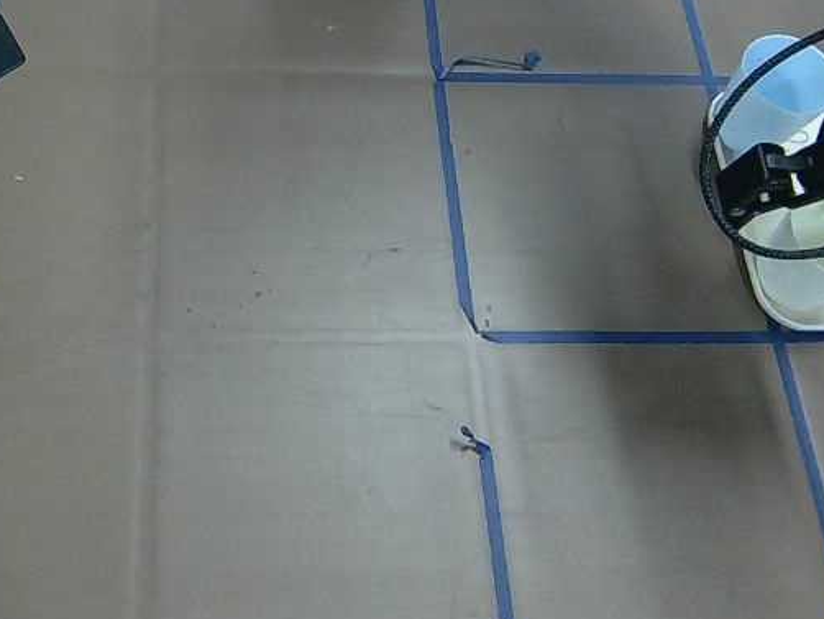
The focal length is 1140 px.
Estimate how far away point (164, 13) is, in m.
0.999
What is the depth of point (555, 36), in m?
1.010
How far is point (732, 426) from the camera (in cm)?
83.9
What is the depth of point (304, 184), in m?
0.923
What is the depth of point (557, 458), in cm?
82.5
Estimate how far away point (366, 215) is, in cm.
91.2
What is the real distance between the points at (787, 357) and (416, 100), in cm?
34.9
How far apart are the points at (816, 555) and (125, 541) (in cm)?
48.0
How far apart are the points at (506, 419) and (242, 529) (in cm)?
20.9
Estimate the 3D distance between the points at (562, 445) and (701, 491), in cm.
10.0
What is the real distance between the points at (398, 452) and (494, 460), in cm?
6.9
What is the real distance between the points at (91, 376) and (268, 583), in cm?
19.2
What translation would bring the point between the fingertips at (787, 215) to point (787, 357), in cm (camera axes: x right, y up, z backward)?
1.2, -10.8, -2.6
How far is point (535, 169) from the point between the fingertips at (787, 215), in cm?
19.2
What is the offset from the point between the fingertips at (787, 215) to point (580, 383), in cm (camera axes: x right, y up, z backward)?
-14.9, -12.5, -1.1
